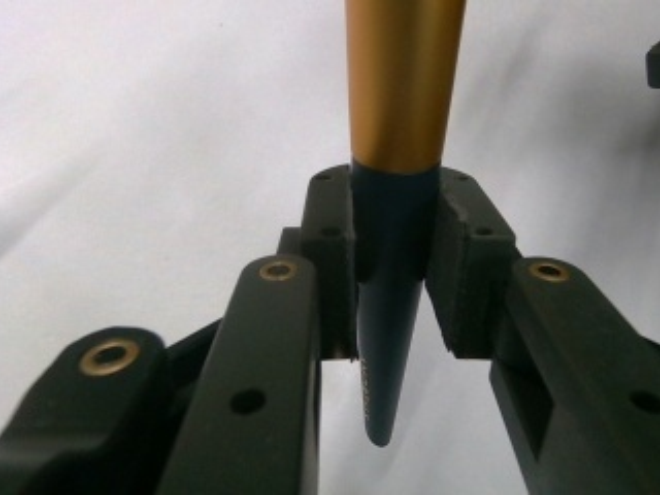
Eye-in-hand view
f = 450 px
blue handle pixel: <390, 310>
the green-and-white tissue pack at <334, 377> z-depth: Green-and-white tissue pack not visible.
